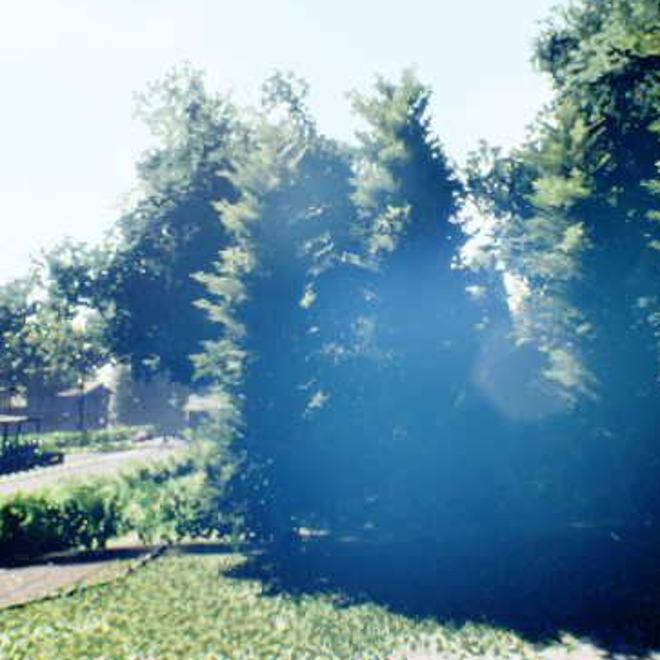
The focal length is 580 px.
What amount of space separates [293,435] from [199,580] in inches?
162

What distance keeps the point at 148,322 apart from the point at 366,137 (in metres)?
19.7

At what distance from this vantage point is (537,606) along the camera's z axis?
1122 cm

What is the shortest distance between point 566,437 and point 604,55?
16272 mm

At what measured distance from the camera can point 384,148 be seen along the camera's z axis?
1731 centimetres

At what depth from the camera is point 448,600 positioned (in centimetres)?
1214

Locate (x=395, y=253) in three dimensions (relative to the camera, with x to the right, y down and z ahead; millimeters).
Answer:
(1911, -2235, 16330)

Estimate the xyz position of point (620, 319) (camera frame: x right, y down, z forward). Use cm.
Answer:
(807, -34, 1559)

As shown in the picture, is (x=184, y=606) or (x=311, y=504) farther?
(x=311, y=504)

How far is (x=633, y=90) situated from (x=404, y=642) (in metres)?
23.1

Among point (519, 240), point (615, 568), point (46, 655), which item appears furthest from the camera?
point (519, 240)

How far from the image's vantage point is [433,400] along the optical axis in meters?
16.0

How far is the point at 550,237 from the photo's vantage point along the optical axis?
54.8 feet

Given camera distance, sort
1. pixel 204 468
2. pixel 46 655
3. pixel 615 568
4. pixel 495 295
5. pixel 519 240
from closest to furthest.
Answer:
pixel 46 655 → pixel 615 568 → pixel 204 468 → pixel 519 240 → pixel 495 295

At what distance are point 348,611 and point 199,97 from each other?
84.2 feet

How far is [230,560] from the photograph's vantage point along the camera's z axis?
55.6 feet

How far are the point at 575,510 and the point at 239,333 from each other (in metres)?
12.3

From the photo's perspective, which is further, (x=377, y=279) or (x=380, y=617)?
(x=377, y=279)

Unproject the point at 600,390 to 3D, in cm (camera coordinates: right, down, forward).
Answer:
(739, 156, 1567)

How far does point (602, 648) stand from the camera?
9378 millimetres

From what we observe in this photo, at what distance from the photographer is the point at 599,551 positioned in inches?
559

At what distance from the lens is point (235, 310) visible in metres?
17.1

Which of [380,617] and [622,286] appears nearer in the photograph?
[380,617]
